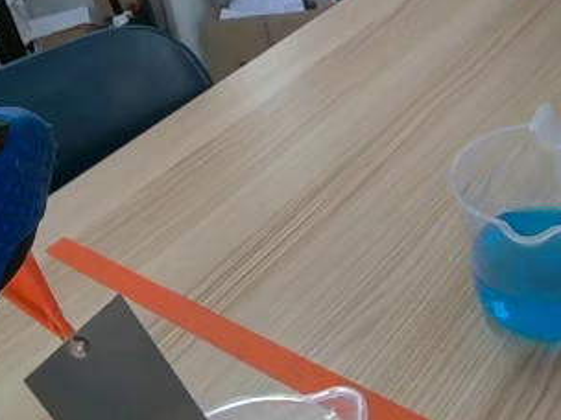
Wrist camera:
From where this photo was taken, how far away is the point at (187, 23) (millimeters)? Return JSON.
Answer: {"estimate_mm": 2457}
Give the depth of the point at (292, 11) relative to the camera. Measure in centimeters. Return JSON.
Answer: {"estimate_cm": 222.2}
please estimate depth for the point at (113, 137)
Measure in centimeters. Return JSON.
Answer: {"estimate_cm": 68.3}
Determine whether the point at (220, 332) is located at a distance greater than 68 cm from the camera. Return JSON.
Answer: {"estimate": false}
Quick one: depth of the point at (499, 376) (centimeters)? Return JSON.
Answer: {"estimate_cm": 37.0}
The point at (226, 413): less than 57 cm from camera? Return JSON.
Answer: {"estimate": true}
